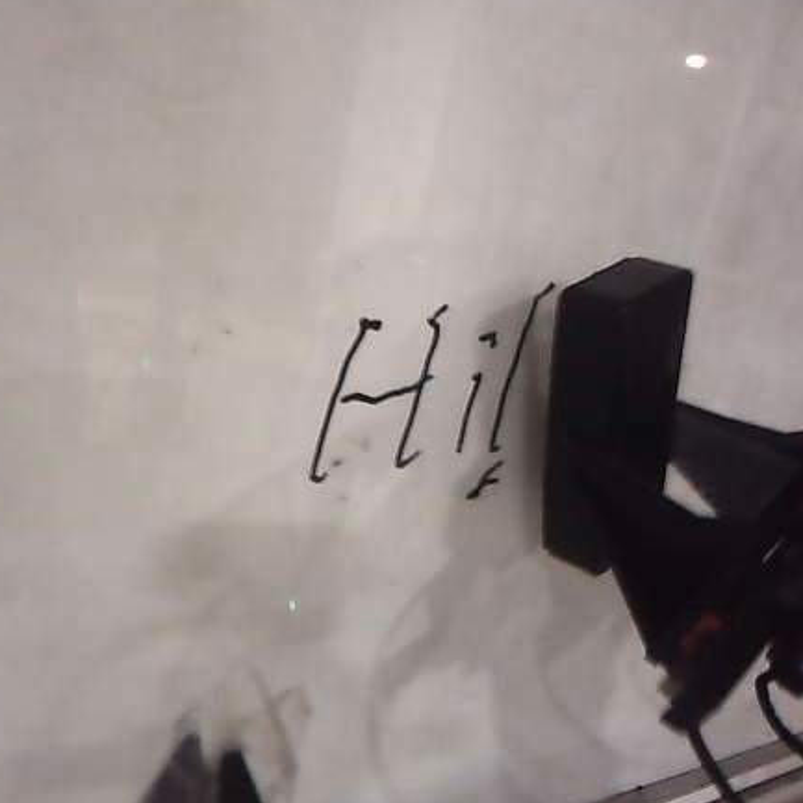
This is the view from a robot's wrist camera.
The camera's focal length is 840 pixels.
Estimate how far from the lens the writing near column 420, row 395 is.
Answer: 35 cm
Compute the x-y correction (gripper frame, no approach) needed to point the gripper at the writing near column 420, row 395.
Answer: 6 cm to the right / 8 cm down
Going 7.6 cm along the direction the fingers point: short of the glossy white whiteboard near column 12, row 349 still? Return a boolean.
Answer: True
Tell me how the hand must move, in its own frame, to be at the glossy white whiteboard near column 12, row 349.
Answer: 8 cm to the left / 3 cm down / 18 cm forward
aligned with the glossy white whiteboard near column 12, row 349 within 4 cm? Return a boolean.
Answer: False
